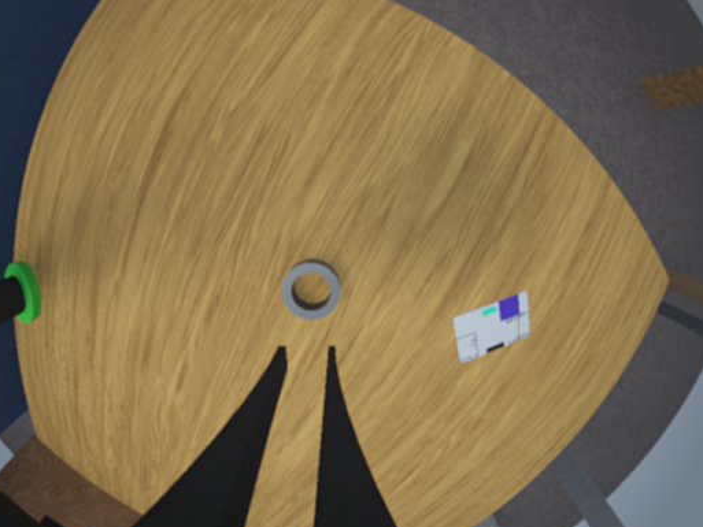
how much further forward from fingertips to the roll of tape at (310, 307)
The approach depth from the fingertips to the roll of tape is about 0.117 m.

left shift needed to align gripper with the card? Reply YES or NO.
NO

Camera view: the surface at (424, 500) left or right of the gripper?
Aligning the TCP with the surface at (424, 500) requires a shift to the right.

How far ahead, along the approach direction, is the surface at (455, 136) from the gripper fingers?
The axial distance from the jaws to the surface at (455, 136) is 0.129 m.

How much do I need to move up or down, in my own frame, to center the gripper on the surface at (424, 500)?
In the gripper's frame, the surface at (424, 500)'s up/down displacement from the approach line is 0.343 m down.

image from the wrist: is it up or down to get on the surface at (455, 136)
To face the surface at (455, 136) head-on, the arm should shift in its camera frame up.

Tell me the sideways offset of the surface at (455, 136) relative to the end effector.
Lining my fingers up with the surface at (455, 136) takes a sideways move of 0.113 m right.

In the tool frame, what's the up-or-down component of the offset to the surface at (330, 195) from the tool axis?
Viewed through the wrist-mounted camera, the surface at (330, 195) is displaced vertically from the gripper's boresight by 0.072 m up.

